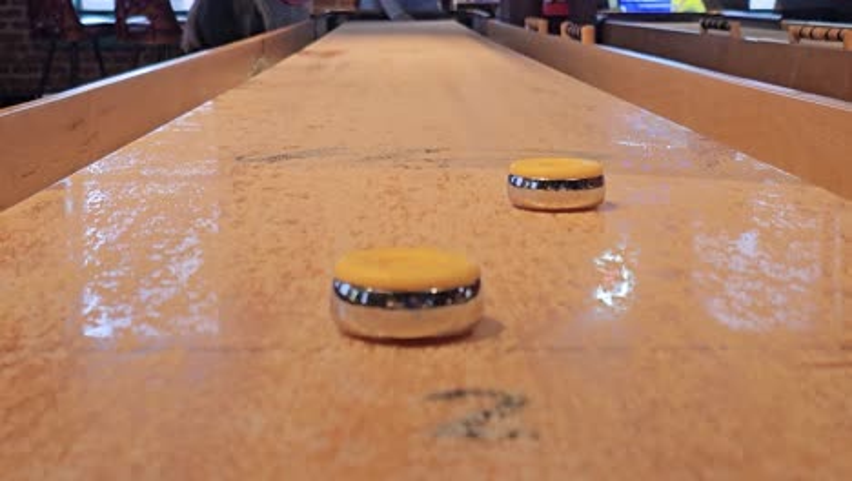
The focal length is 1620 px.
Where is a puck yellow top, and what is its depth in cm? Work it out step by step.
Location: (406, 270)
Opposite edges: (335, 268), (477, 270)
Size in the image = √((477 - 335)² + (270 - 268)²) = 142 px
True size ≈ 5.7 cm
Depth = focal length × true size / size in the image = 1620 × 5.7 / 142 = 65.0 cm
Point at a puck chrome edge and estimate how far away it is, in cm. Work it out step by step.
Location: (406, 319)
Opposite edges: (335, 321), (481, 316)
Size in the image = √((481 - 335)² + (321 - 316)²) = 146 px
True size ≈ 5.8 cm
Depth = focal length × true size / size in the image = 1620 × 5.8 / 146 = 64.4 cm
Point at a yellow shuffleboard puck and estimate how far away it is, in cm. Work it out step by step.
Location: (405, 294)
Opposite edges: (332, 294), (479, 294)
Size in the image = 479 - 332 = 147 px
True size ≈ 5.9 cm
Depth = focal length × true size / size in the image = 1620 × 5.9 / 147 = 65.0 cm
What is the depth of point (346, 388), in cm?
62.6
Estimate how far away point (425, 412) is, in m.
0.60
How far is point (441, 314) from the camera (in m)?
0.64
